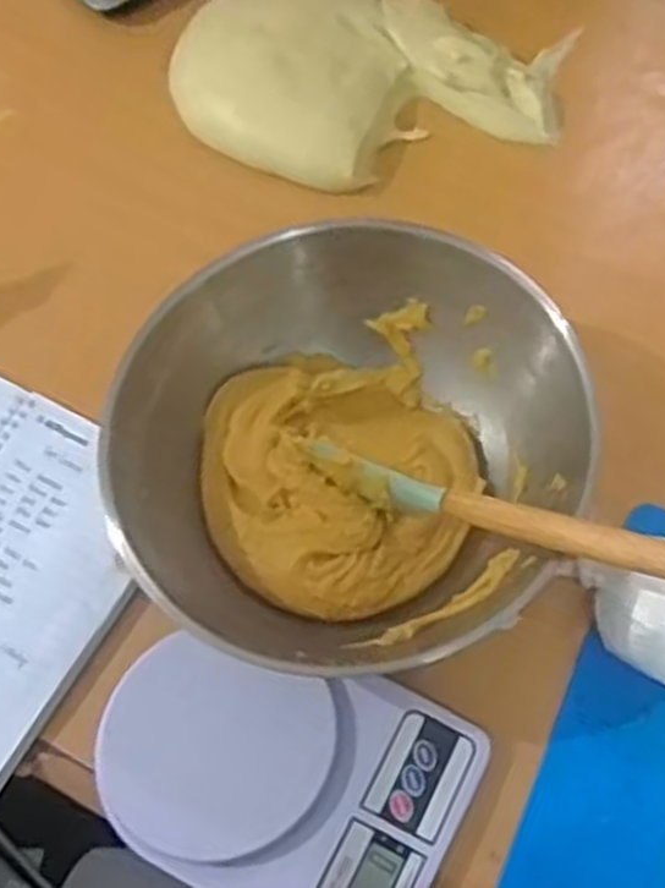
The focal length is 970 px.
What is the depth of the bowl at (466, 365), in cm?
56.5
